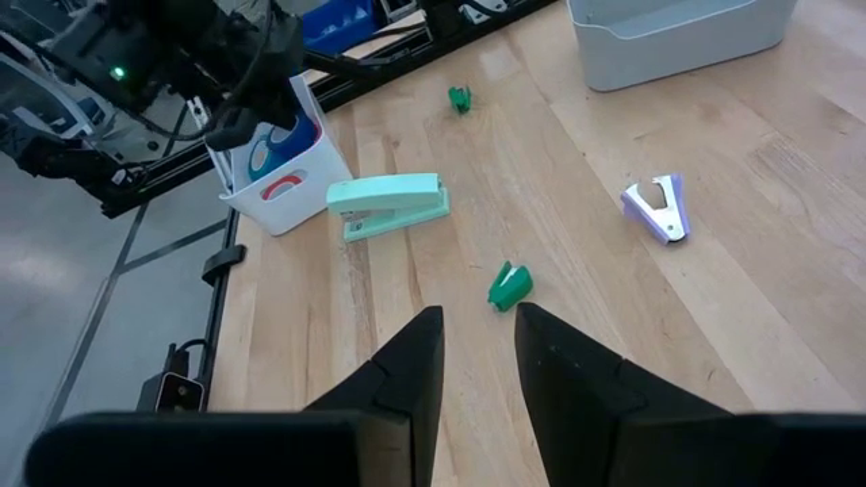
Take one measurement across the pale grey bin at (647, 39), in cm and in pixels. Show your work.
Real size ≈ 17.7 cm
Edges: (579, 45), (774, 45)
Size in pixels = 774 − 579 = 195 px
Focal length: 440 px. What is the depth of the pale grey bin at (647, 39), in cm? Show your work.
Depth = focal length × real size ÷ size in pixels = 440 × 17.7 ÷ 195 = 39.9 cm
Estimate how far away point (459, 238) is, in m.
0.419
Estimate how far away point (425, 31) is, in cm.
66.6
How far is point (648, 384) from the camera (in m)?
0.065
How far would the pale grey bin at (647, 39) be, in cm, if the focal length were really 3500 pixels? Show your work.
Depth = focal length × real size ÷ size in pixels = 3500 × 17.7 ÷ 195 = 317.7 cm
